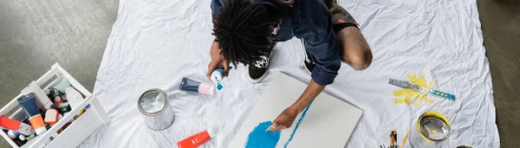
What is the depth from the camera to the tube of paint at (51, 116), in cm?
129.5
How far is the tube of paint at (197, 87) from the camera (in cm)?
155.7
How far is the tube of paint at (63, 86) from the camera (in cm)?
136.6
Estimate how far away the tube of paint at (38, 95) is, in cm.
130.9
